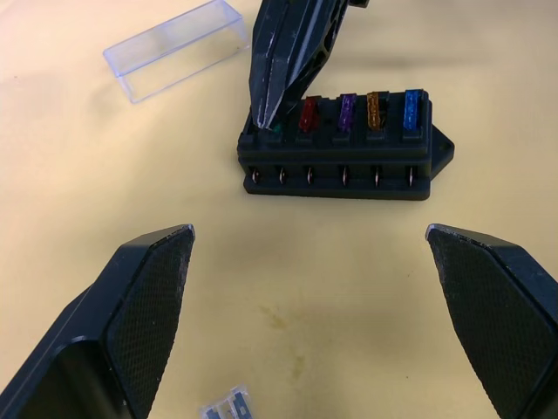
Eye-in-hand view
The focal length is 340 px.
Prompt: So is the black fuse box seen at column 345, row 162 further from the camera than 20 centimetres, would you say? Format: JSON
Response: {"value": false}

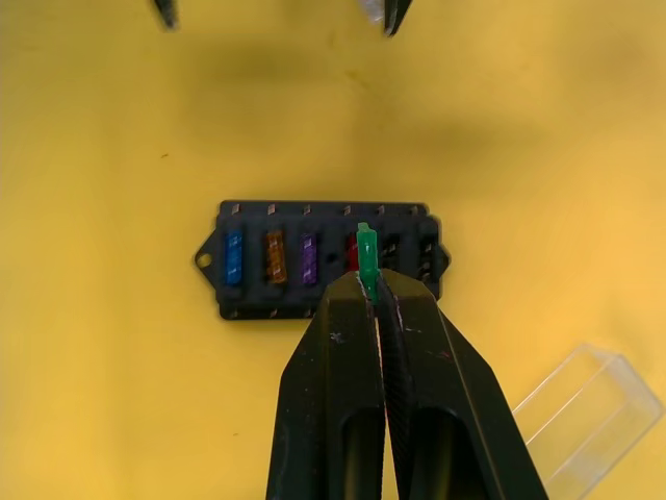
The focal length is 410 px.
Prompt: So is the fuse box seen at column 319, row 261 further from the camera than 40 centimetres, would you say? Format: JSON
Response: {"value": false}

